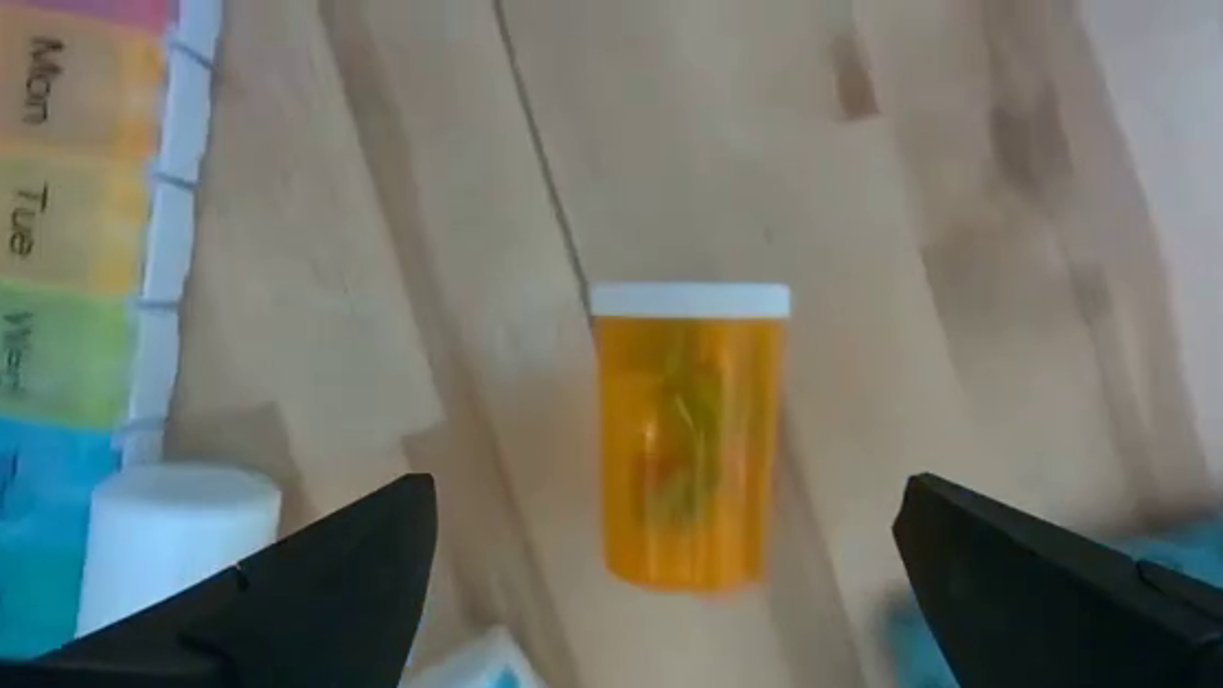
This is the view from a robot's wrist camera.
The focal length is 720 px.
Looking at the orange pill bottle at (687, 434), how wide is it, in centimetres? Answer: ~4.1 cm
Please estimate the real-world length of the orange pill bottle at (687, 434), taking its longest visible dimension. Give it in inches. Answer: ~2.8 in
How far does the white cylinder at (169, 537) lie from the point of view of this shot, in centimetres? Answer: ~17.0 cm
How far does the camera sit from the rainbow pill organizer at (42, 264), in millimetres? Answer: ~176 mm
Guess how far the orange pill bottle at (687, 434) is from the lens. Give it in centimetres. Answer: ~16.0 cm
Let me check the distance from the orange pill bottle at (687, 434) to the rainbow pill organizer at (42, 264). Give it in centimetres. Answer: ~16.5 cm
